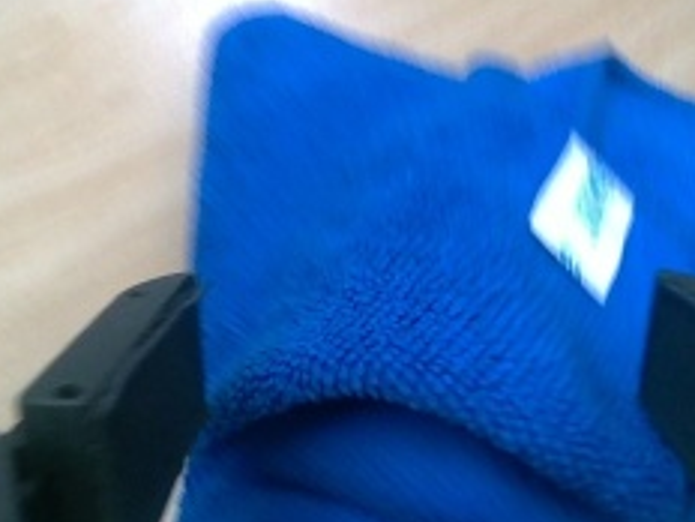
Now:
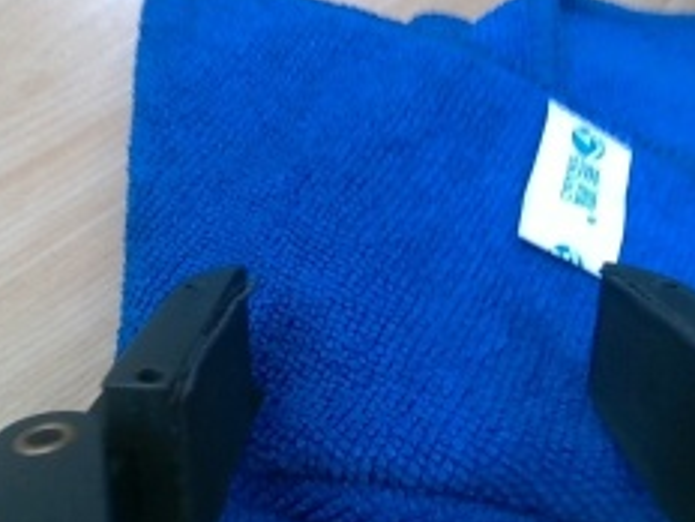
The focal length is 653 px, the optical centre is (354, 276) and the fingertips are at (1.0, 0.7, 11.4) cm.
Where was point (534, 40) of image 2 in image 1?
[576, 98]
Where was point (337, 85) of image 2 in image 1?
[383, 118]
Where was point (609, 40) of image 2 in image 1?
[651, 119]
